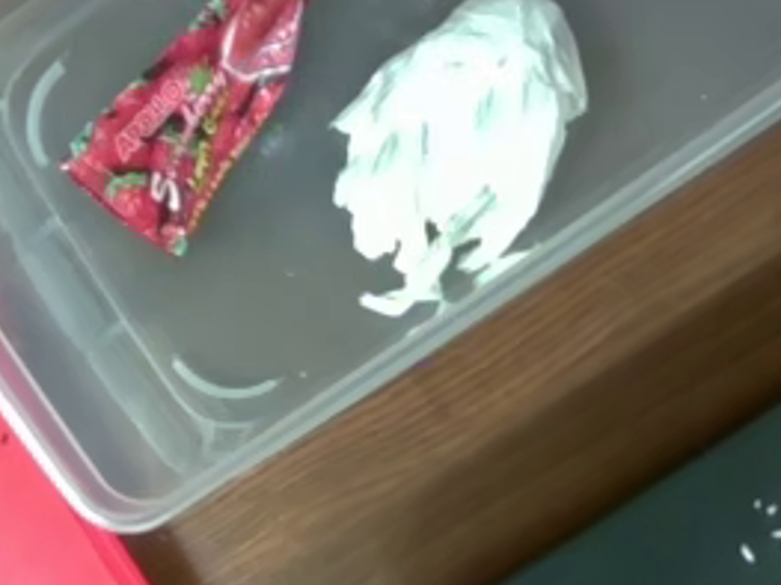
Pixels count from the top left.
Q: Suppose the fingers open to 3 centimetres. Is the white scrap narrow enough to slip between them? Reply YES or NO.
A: NO
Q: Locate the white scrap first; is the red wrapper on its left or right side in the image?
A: left
